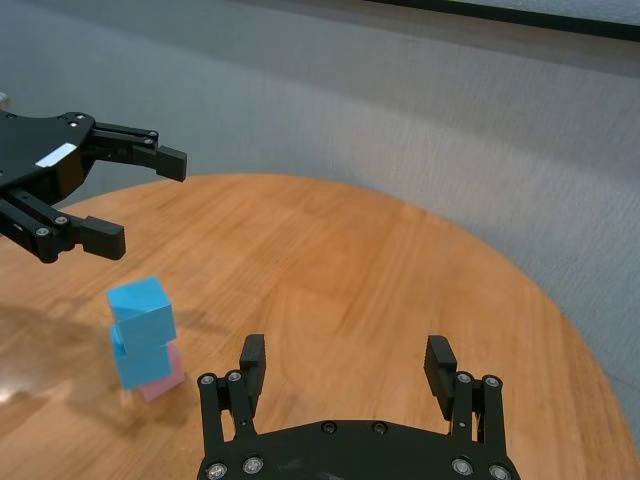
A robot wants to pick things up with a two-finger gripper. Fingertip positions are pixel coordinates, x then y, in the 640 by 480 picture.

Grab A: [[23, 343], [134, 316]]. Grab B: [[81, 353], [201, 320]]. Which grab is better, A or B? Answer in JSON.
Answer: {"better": "B", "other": "finger_hits_object"}

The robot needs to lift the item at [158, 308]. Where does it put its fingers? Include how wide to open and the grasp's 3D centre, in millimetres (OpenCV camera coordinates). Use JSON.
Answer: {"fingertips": [[96, 351], [186, 319]], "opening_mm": 55, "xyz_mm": [-111, 58, 247]}

